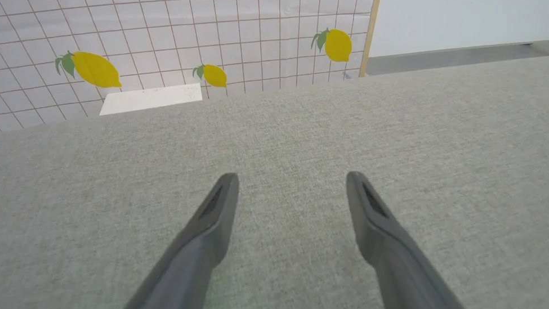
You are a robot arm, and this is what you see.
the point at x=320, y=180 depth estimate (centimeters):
17
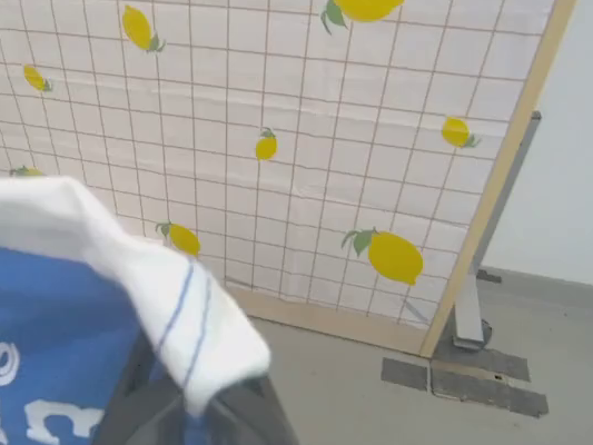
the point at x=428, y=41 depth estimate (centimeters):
68
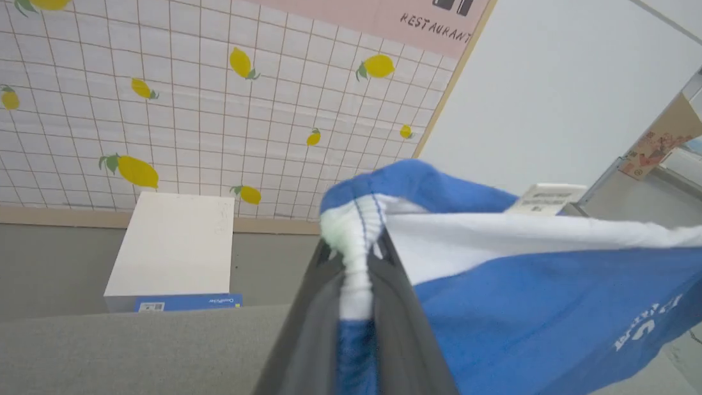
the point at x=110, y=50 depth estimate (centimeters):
54
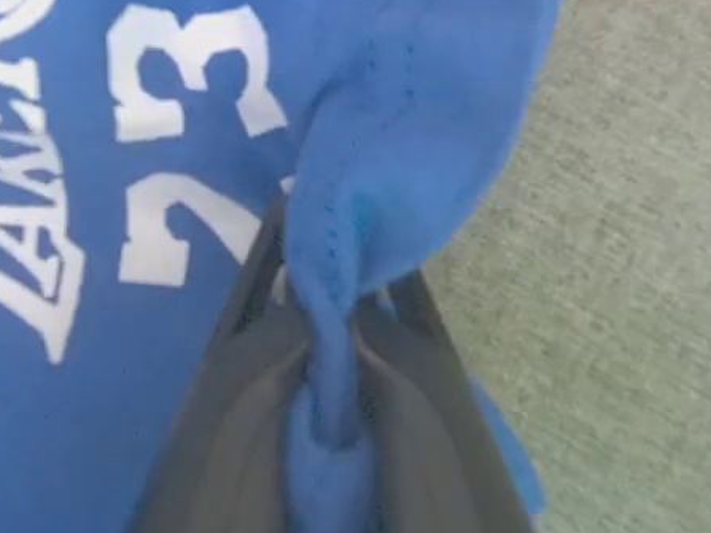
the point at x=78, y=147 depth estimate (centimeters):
10
